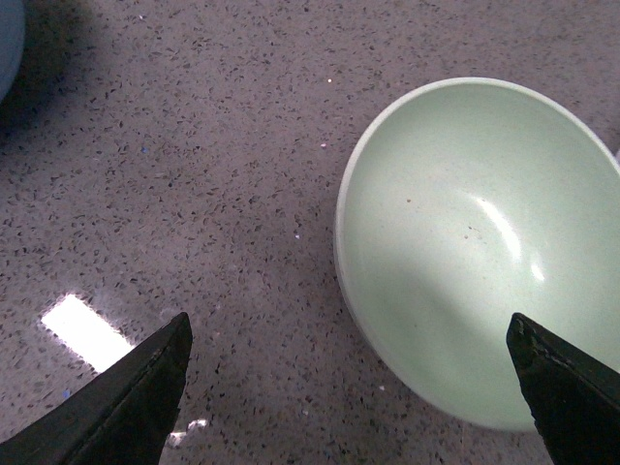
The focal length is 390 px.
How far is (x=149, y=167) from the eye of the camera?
7.21 inches

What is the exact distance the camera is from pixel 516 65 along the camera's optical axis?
9.83 inches

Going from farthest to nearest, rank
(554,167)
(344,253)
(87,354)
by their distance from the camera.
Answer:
(554,167) → (87,354) → (344,253)

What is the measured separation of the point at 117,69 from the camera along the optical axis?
0.192 meters

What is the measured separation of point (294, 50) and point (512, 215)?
0.148m

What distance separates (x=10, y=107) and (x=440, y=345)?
227mm

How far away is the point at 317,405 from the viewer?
0.174 meters

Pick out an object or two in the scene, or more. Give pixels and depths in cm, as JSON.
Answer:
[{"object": "green bowl", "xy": [474, 246], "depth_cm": 20.1}]

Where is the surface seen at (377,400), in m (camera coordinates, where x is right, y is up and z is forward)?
(0.031, -0.076, 0.179)

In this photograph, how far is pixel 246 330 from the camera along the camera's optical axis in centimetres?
17.5

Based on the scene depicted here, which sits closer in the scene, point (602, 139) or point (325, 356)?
point (325, 356)

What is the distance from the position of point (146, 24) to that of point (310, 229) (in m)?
0.139

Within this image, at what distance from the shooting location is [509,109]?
168mm

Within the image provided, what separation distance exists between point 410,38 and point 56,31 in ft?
0.639

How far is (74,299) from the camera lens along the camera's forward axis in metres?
0.163

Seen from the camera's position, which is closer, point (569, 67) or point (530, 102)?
point (530, 102)

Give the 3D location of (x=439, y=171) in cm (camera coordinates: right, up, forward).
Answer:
(6.5, 3.3, 19.5)

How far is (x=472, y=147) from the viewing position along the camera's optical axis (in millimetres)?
186
